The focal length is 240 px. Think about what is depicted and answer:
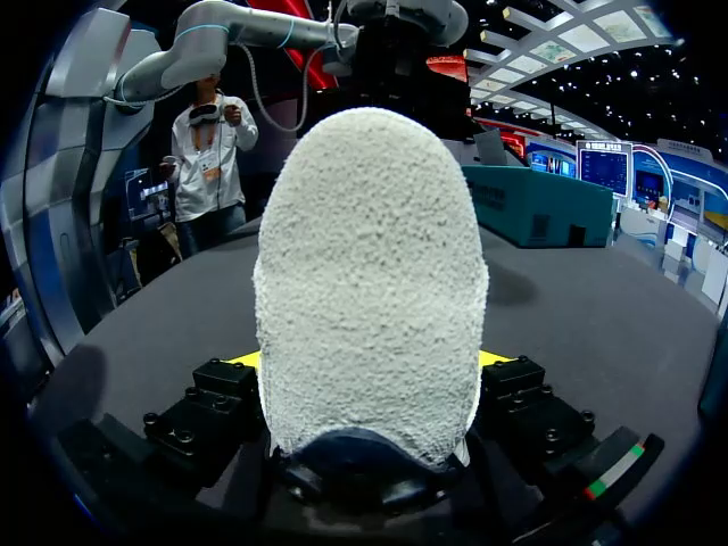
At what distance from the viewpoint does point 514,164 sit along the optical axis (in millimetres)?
2327

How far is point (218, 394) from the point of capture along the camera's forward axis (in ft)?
0.201

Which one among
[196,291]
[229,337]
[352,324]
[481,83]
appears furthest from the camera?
[481,83]

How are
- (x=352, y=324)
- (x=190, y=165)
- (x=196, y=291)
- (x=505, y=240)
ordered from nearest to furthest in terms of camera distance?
1. (x=352, y=324)
2. (x=196, y=291)
3. (x=505, y=240)
4. (x=190, y=165)

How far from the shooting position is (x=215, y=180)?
0.989 metres

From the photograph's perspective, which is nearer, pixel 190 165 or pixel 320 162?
pixel 320 162

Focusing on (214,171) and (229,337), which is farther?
(214,171)

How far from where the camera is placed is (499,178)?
412 millimetres

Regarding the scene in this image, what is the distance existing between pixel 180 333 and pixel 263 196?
105.80 inches

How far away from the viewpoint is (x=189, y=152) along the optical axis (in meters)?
0.855

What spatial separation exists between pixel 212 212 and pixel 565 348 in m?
1.348

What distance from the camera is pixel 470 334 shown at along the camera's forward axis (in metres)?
0.053

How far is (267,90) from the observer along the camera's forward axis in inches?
101.88

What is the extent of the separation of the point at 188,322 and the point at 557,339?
337 mm

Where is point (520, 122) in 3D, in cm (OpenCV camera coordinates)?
(424.2, -387.2, 480.9)

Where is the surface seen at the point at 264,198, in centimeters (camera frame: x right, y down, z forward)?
(-117.2, -73.7, 252.6)

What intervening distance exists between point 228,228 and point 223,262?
934 mm

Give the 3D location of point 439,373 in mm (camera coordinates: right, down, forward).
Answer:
(17, 26, 50)

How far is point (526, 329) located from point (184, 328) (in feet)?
1.011

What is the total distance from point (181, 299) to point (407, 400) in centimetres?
29.2

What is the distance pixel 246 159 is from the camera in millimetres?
2384

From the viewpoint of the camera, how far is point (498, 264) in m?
0.300

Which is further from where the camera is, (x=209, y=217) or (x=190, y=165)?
(x=209, y=217)
